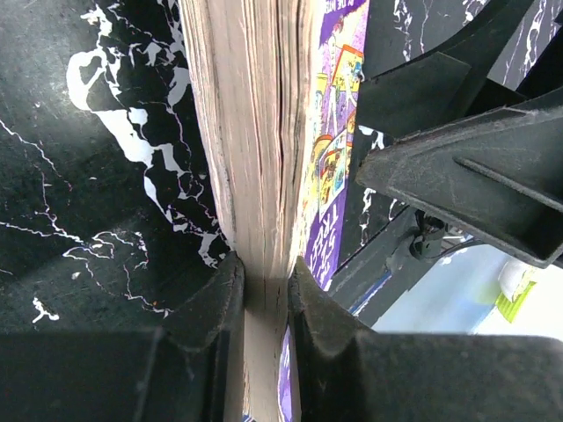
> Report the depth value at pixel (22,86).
around 0.12 metres
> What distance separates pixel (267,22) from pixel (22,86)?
around 0.09 metres
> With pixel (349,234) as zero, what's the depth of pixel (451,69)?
around -0.09 metres
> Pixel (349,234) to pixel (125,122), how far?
around 0.20 metres
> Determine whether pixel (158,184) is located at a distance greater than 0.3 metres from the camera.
no
